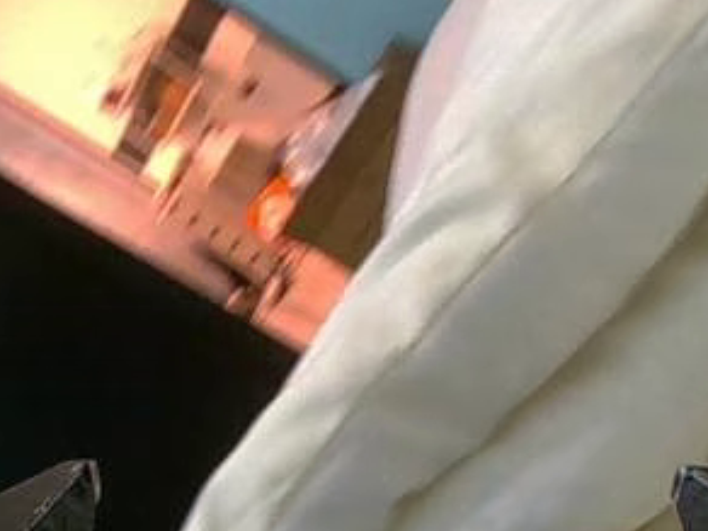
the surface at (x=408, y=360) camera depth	240 millimeters
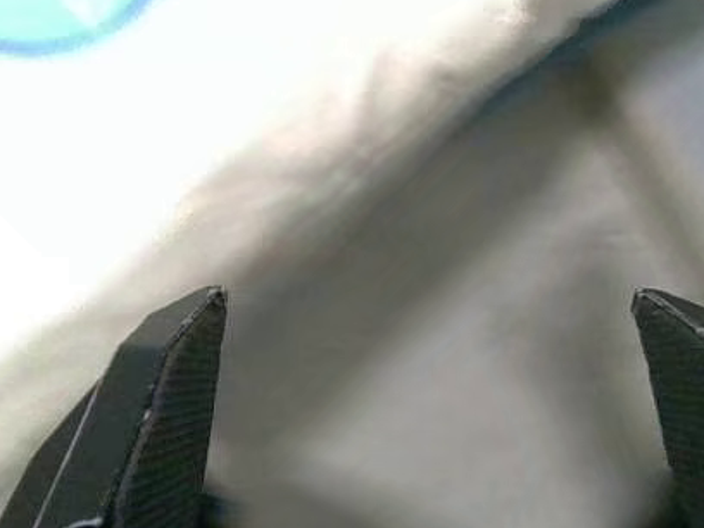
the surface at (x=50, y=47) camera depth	219 millimeters
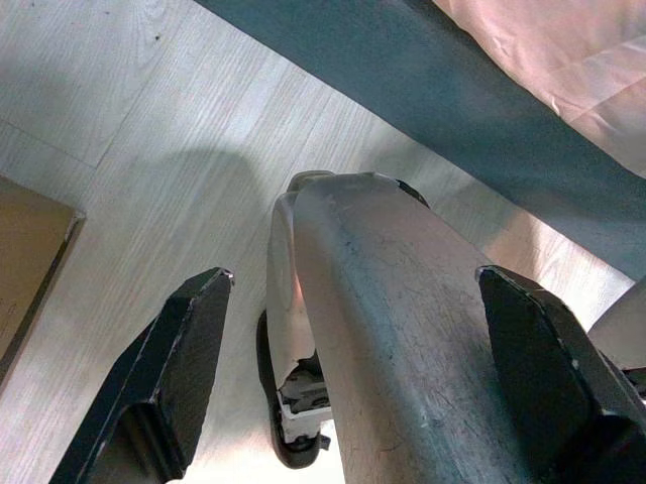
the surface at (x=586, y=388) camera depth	68 millimeters
